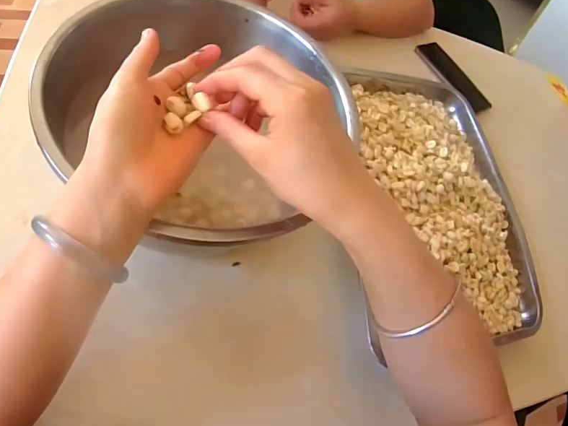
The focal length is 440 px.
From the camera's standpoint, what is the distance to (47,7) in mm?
511

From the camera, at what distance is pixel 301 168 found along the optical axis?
26.7 centimetres

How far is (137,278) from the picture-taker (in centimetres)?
39.0

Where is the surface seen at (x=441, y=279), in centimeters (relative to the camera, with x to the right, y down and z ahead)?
(10.9, 4.6, 28.8)

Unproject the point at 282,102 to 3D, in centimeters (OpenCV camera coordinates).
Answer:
(0.1, -6.4, 25.8)

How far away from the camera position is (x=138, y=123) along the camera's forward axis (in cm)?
25.7

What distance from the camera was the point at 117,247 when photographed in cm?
25.2

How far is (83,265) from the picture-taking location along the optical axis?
0.24 m

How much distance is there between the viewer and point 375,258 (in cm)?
28.1

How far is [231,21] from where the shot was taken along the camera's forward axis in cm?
43.9

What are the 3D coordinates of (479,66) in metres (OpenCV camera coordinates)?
(0.401, -0.266, 0.780)

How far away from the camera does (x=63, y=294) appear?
0.24 metres
